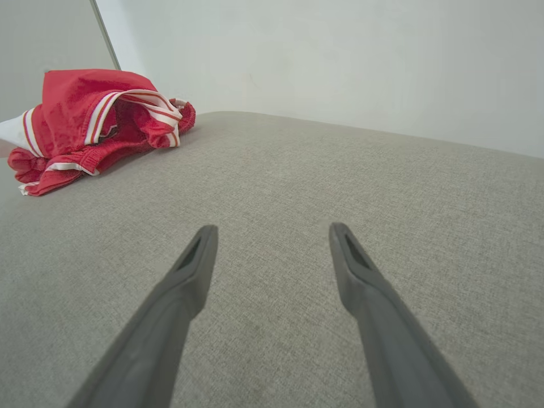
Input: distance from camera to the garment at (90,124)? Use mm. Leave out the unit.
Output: 339
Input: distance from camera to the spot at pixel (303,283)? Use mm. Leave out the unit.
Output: 163
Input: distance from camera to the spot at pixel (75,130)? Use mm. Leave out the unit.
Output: 337
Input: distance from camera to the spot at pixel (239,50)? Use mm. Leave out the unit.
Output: 705
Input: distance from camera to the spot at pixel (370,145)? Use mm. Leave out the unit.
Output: 316
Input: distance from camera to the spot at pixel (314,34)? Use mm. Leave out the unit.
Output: 563
